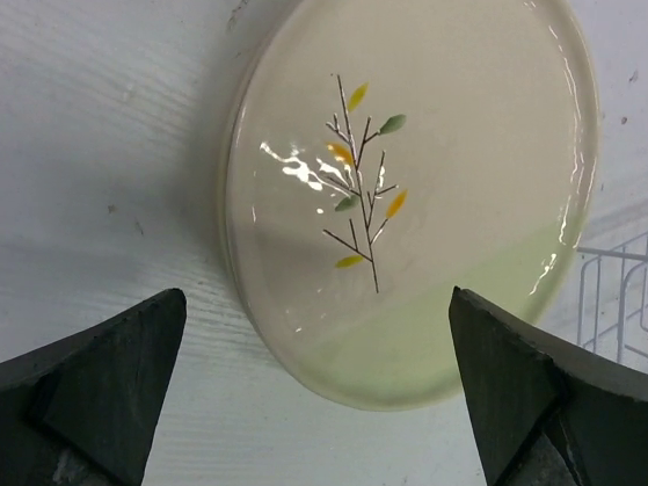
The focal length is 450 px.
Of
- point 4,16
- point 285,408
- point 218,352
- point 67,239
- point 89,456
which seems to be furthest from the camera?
point 285,408

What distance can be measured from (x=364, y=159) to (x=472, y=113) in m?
0.059

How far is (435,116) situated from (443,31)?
0.034 meters

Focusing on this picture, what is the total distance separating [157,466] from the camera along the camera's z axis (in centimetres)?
20.6

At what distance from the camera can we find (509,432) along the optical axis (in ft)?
0.321

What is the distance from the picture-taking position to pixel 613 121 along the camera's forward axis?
0.298m

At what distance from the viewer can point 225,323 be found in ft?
0.669

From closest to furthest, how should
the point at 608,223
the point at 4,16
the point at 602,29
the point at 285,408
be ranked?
1. the point at 4,16
2. the point at 285,408
3. the point at 602,29
4. the point at 608,223

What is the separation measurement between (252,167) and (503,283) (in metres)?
0.153

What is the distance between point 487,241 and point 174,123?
0.508ft

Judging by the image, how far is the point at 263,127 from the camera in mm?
158

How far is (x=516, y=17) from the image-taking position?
0.663 feet

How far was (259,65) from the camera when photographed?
0.152 metres

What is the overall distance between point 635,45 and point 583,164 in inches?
4.52

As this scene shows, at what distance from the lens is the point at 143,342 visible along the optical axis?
0.120m

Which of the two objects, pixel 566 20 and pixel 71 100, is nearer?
pixel 71 100

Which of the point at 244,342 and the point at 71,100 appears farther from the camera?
the point at 244,342

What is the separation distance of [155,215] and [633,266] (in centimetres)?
36.2

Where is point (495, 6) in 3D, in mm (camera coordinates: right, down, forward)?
(75, -104, 195)

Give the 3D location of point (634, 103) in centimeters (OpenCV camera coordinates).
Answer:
(21.5, -9.6, 30.4)

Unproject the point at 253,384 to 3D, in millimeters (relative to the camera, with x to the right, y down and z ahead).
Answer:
(-34, 68, 219)

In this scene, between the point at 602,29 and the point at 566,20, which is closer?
the point at 566,20

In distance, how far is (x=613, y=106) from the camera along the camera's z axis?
294 mm
